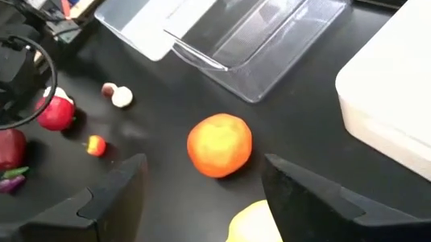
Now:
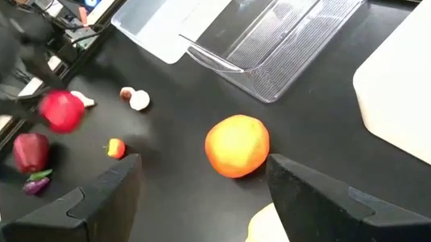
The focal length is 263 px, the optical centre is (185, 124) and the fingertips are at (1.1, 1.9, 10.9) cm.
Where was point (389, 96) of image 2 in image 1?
[370, 99]
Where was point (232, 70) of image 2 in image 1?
[216, 68]
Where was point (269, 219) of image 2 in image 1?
[250, 220]
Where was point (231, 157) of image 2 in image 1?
[214, 156]
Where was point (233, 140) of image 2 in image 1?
[217, 139]
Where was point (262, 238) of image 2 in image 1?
[242, 239]
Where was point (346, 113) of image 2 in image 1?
[329, 115]
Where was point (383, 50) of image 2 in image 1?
[365, 52]
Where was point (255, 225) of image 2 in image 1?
[236, 226]
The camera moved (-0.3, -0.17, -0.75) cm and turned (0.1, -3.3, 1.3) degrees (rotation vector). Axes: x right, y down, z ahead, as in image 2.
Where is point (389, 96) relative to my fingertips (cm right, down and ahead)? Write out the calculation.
In image 1: (370, 99)
Lens distortion: small
With the camera's turn undone = (370, 99) rotated by (-0.1, 3.3, -1.3) degrees = (393, 94)
Parallax in x = 393 - 389 = 4 px, too small to triangulate
Depth by eye: about 22.6 cm
Right of the camera: about 17.8 cm
Down from the camera: about -2.4 cm
Offset = (right, down, depth) - fingertips = (17.8, -2.4, 22.6) - (1.1, 1.9, 10.9) = (16.7, -4.3, 11.7) cm
Is that point where the fingertips would close? no
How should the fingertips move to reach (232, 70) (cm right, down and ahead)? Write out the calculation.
In image 1: (216, 68)
Lens distortion: small
With the camera's turn undone = (216, 68) rotated by (-0.1, 3.3, -1.3) degrees = (230, 67)
Parallax in y = 67 - 70 = -3 px, too small to triangulate
Depth by eye: about 29.0 cm
Right of the camera = (x - centre x) * depth / focal length = (232 - 185) * 29.0 / 263 = 5.2 cm
Down from the camera = (y - centre y) * depth / focal length = (70 - 124) * 29.0 / 263 = -6.0 cm
Offset = (right, down, depth) - fingertips = (5.2, -6.0, 29.0) - (1.1, 1.9, 10.9) = (4.1, -7.9, 18.1) cm
Is that point where the fingertips would close? no
